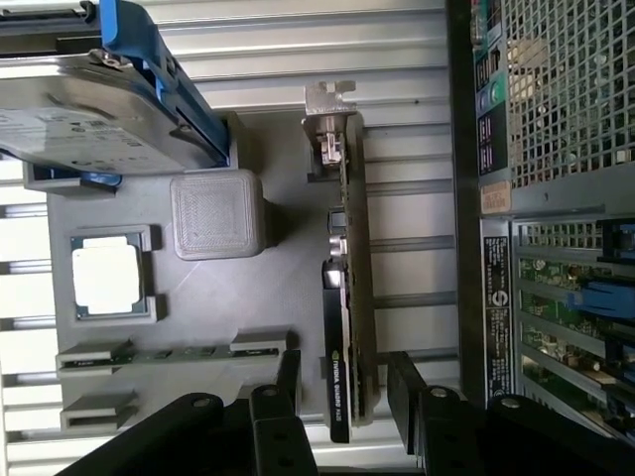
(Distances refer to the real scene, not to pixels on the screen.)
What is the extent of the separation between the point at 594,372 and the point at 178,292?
0.234 m

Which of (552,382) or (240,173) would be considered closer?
(240,173)

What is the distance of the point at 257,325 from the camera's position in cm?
26.6

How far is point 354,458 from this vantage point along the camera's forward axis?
0.905ft

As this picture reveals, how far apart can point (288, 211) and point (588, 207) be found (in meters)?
0.169

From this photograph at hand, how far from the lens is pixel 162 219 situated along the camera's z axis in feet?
0.863

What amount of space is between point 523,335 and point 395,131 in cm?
15.6

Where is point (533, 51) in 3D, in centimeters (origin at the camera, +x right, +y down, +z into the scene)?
(10.2, -9.1, 18.4)

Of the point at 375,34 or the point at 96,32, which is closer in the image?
the point at 96,32

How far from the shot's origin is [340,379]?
19.5cm

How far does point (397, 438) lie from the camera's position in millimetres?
275

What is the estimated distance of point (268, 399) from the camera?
0.348ft

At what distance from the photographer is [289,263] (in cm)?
26.5

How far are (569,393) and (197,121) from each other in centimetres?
22.1

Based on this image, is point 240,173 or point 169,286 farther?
point 169,286

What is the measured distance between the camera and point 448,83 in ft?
0.881

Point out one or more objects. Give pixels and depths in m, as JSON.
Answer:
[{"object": "square silver CPU chip", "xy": [107, 279], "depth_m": 0.250}, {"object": "gpu", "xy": [349, 288], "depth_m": 0.196}, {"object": "grey tray", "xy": [269, 298], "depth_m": 0.265}]

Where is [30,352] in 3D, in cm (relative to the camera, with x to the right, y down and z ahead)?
(-20.2, 7.7, 27.2)
